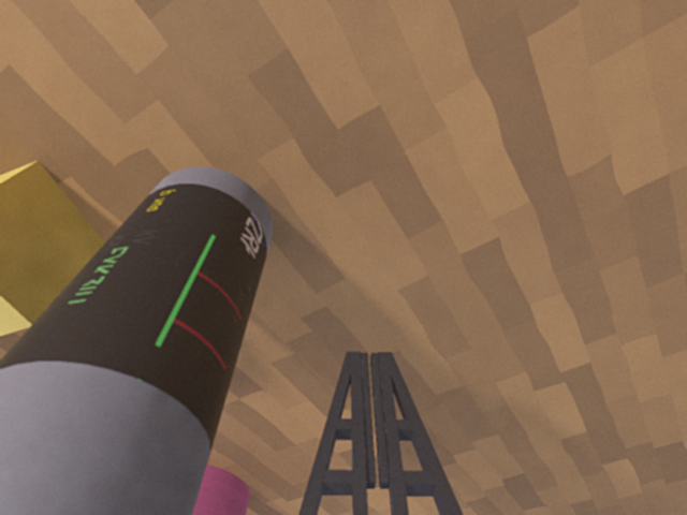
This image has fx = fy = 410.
The z-distance from the camera to the bottle at pixel 135,357 is 83 mm.
In this image, the point at 632,297 is behind the point at 126,427 by roughly 117 mm.
The depth of the point at 309,380 is 225 mm.
Measured from the camera, the point at 52,92 is 140 mm away.
In this image, the depth of the point at 620,202 is roughly 162 mm.
